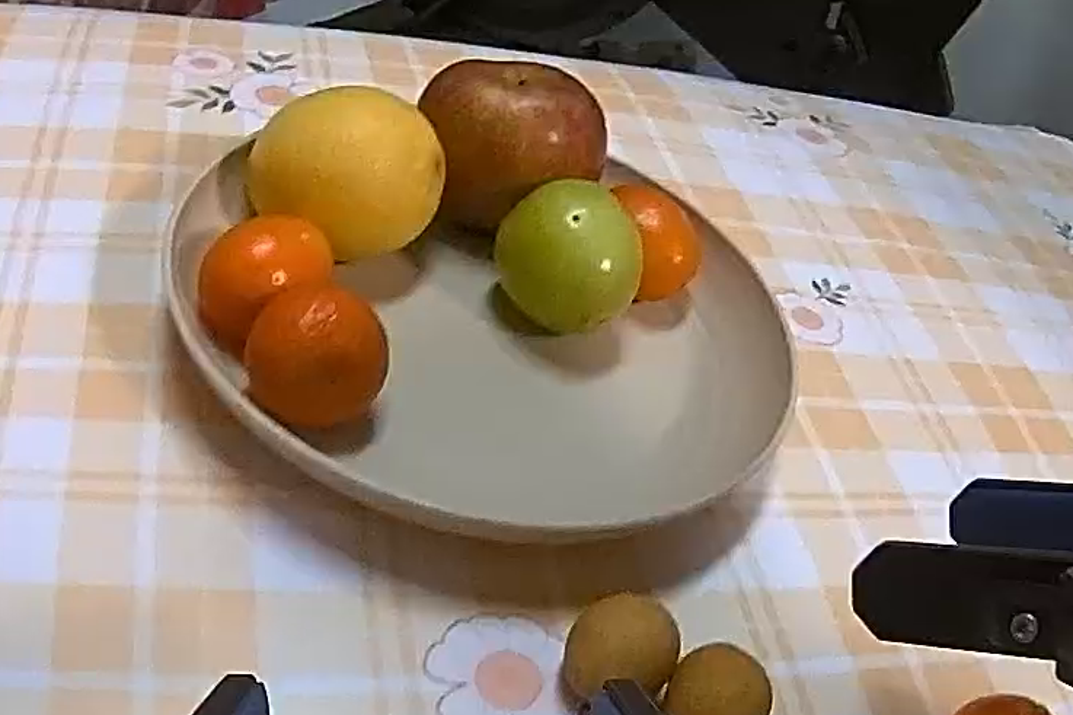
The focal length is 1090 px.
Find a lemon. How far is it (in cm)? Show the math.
Location: (353, 157)
Edges: (270, 120), (432, 215)
Size in the image = √((432 − 270)² + (215 − 120)²) = 188 px
Actual size ≈ 5.8 cm
Depth = focal length × actual size ÷ size in the image = 1090 × 5.8 ÷ 188 = 33.6 cm
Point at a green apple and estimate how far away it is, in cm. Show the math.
Location: (571, 243)
Edges: (527, 194), (609, 318)
Size in the image = √((609 − 527)² + (318 − 194)²) = 149 px
Actual size ≈ 4.5 cm
Depth = focal length × actual size ÷ size in the image = 1090 × 4.5 ÷ 149 = 32.9 cm
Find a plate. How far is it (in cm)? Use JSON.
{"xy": [514, 434], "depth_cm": 31.7}
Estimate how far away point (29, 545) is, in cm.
26.1
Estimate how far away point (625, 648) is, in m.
0.251
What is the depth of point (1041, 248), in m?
0.493
